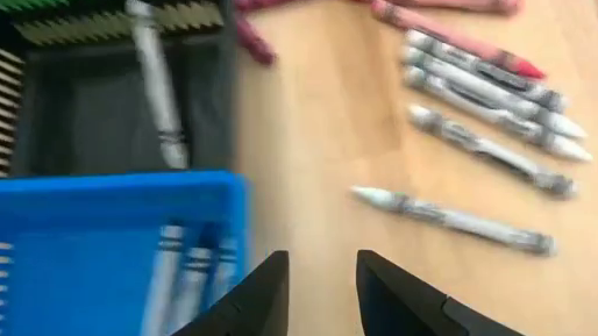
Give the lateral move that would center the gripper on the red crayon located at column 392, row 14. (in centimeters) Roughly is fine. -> 4 centimeters to the right
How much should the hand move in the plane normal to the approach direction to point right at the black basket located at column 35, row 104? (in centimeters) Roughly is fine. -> 16 centimeters to the left, 3 centimeters up
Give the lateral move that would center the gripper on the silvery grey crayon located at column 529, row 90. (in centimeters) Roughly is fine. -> 10 centimeters to the right
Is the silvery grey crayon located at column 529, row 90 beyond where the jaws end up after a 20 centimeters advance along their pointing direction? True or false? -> false
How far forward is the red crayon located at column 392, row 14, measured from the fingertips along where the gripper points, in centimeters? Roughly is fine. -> 12 centimeters
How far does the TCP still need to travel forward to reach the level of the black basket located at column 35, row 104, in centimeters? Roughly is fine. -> 13 centimeters
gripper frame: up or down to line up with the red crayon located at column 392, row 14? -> up
